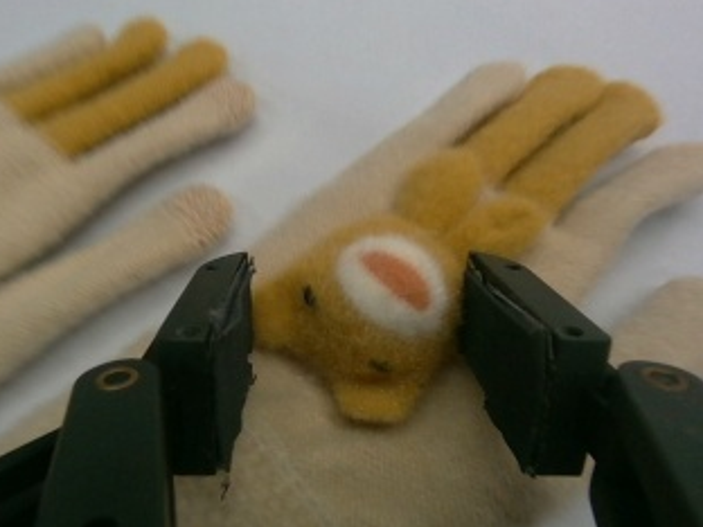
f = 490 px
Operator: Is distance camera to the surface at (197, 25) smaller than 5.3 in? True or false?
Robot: false
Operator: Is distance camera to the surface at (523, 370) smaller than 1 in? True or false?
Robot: false
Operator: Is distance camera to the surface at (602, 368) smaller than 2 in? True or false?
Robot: false
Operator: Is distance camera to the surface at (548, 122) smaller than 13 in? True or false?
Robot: true
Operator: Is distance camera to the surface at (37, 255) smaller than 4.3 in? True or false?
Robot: false
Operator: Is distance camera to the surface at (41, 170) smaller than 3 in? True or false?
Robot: false
